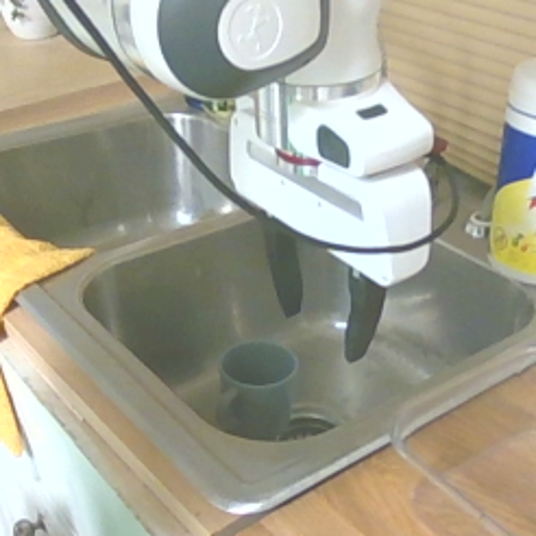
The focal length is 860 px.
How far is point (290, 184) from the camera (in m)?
0.624
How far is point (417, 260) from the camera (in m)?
0.573
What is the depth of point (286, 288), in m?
0.707
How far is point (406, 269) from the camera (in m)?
0.570
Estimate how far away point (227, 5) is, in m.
0.446
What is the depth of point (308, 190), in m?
0.609
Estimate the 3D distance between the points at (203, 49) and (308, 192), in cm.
16.9
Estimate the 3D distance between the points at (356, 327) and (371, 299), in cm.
2.5
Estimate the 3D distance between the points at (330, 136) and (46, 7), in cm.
19.3
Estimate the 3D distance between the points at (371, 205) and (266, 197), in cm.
14.1
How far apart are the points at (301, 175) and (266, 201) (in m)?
0.057
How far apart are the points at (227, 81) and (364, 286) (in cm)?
19.1
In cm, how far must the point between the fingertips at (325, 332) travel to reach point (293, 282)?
5.0
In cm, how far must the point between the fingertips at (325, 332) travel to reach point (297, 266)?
5.9
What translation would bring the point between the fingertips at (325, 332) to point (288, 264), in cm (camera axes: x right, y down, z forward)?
-3.0, -5.5, -0.5
